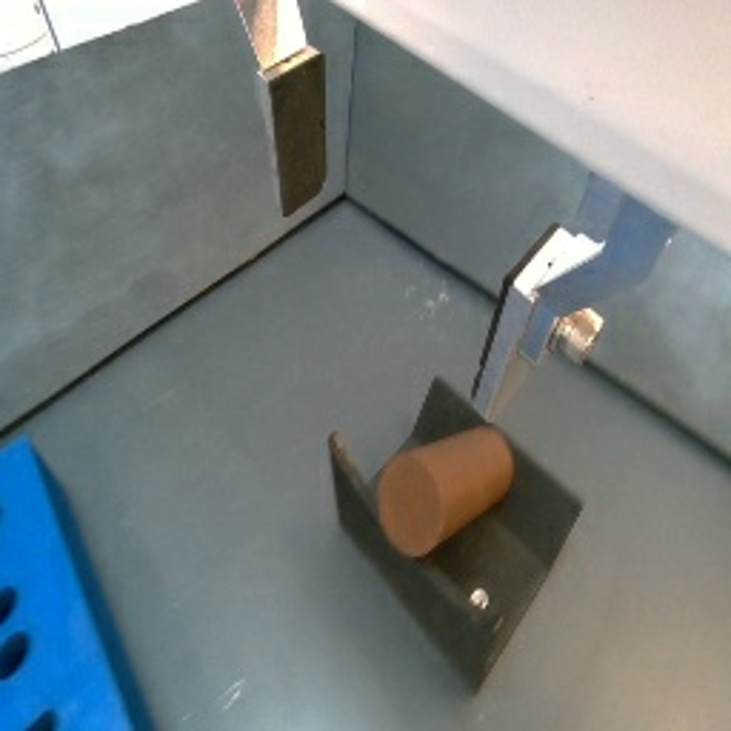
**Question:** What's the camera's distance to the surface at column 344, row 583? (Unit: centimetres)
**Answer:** 29.7 centimetres

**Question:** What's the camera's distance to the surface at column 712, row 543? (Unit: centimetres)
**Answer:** 29.5 centimetres

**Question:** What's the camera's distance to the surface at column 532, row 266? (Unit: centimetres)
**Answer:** 10.1 centimetres

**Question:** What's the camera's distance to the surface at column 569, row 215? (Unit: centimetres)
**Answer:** 39.6 centimetres

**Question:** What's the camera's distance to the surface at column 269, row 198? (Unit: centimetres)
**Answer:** 50.2 centimetres

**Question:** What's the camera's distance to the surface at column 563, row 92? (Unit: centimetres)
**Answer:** 6.8 centimetres

